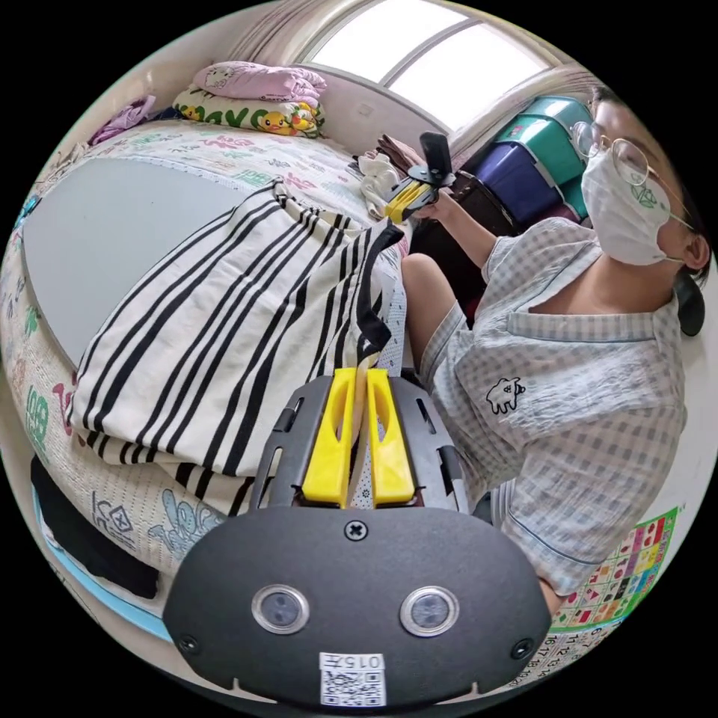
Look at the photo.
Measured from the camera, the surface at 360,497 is 19.8 cm away.
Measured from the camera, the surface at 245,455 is 16.8 cm away.
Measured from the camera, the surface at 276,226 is 30.5 cm away.
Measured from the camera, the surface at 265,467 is 6.7 cm away.
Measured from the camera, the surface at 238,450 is 16.6 cm away.
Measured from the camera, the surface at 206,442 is 15.3 cm away.
